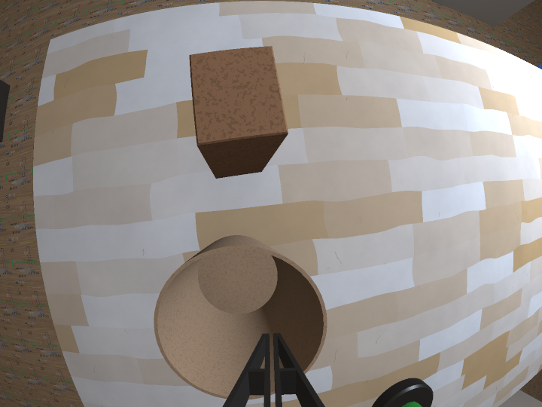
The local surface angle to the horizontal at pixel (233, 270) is 0 degrees.
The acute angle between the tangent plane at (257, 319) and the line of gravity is 3 degrees.
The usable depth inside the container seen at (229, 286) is 11.6 centimeters.
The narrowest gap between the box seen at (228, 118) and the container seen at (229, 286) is 4.6 centimeters.
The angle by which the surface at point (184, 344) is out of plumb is 2 degrees.
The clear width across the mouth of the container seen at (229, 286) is 8.3 centimeters.
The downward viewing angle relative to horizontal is 82 degrees.
